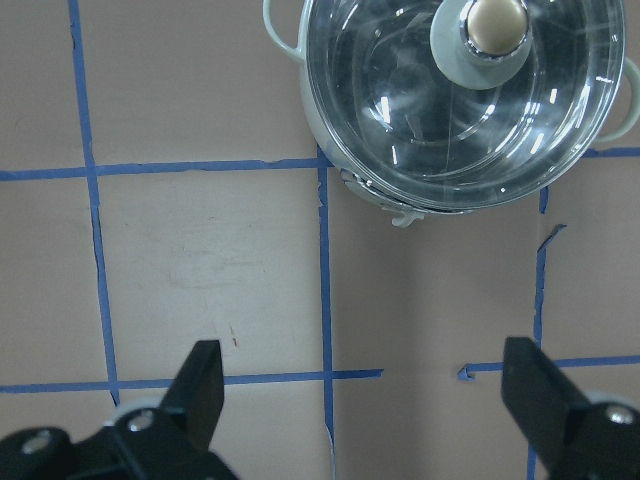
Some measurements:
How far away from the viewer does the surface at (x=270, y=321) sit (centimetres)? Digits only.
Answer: 51.4
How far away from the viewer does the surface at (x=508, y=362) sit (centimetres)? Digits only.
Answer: 14.0
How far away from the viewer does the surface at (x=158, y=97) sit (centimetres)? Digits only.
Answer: 47.5
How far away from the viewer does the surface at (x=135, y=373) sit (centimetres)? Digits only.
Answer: 51.6
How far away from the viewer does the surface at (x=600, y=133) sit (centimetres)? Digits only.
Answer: 50.1
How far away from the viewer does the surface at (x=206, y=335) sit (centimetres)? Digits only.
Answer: 51.3
